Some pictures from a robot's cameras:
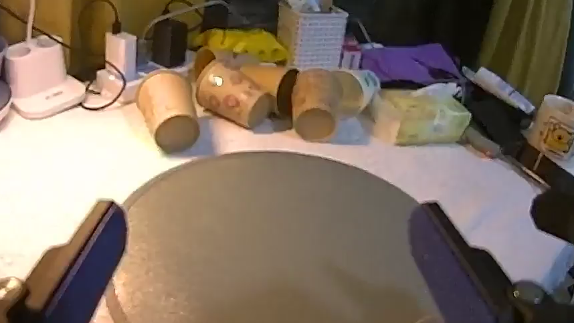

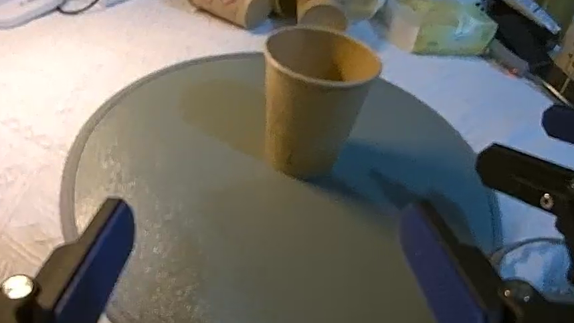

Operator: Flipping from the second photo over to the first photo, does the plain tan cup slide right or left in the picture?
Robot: left
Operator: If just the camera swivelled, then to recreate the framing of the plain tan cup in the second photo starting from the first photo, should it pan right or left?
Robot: left
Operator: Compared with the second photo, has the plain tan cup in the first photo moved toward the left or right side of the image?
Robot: left
